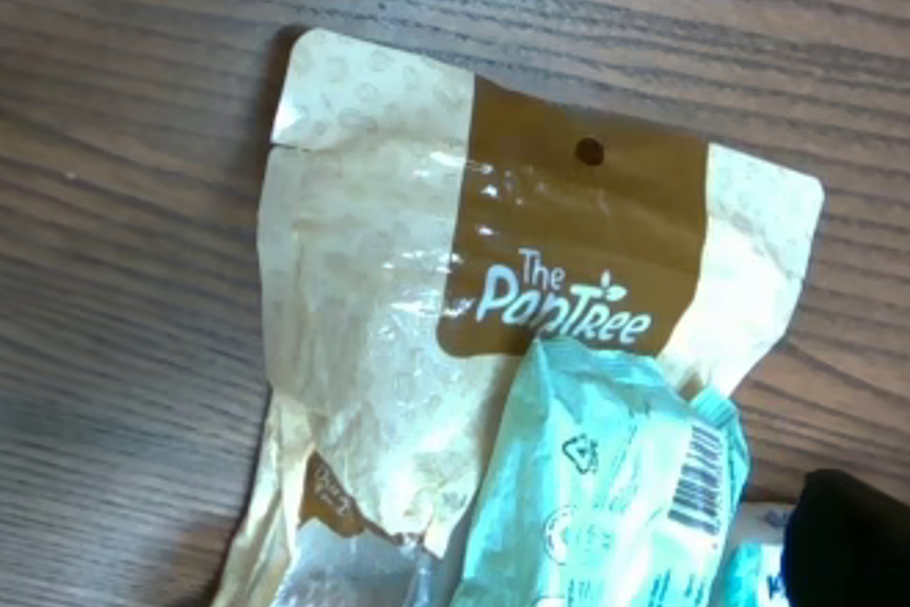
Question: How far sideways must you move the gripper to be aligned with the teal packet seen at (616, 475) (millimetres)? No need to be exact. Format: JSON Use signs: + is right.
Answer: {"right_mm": 61}

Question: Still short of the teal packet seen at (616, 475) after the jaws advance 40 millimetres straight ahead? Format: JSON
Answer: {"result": true}

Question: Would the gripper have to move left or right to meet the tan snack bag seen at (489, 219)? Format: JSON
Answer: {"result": "right"}

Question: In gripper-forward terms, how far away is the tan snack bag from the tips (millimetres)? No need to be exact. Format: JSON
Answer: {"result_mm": 107}

